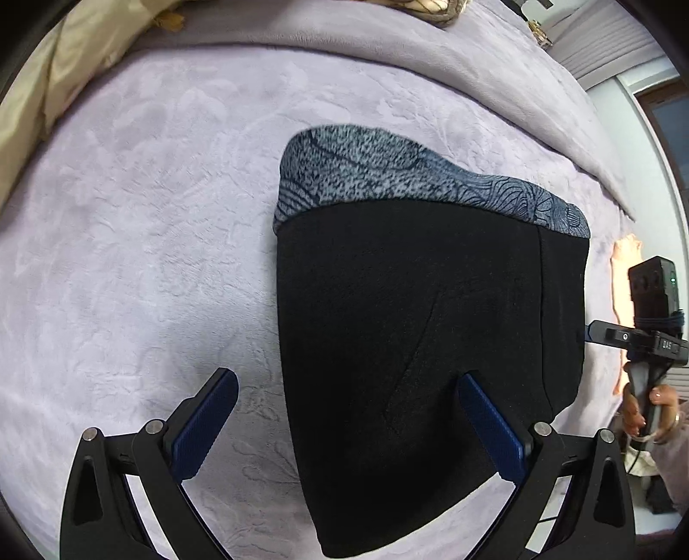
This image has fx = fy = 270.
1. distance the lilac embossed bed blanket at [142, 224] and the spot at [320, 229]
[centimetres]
It comes to 11.3 cm.
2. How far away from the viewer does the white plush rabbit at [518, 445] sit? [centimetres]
There isn't a white plush rabbit in this view.
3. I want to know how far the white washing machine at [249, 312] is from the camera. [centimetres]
I can't tell, because I don't see any white washing machine.
